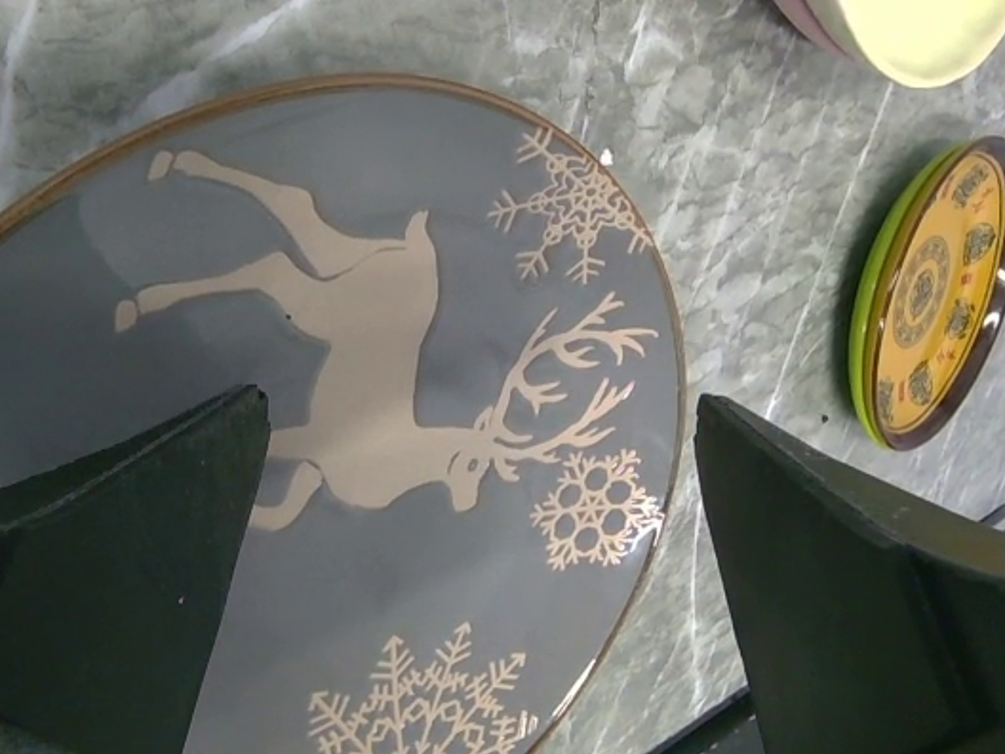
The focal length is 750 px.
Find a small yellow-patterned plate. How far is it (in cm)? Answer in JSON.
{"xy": [941, 299], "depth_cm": 37.5}
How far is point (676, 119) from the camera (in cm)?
23.6
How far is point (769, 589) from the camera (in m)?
0.106
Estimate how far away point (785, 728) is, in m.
0.099
